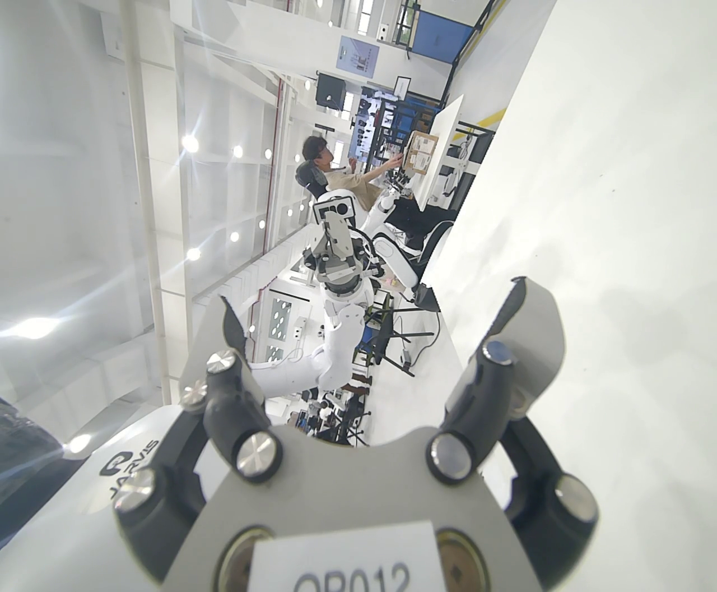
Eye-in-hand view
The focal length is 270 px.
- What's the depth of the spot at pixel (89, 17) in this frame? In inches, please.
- That's 95.3 inches.
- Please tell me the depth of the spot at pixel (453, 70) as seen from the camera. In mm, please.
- Its depth is about 4152 millimetres.
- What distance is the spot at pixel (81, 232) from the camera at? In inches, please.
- The spot at pixel (81, 232) sits about 112.4 inches away.
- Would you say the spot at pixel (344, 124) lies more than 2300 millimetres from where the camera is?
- yes
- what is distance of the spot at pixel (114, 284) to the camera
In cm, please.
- Looks like 336.1 centimetres.
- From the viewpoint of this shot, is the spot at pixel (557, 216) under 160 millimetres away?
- no
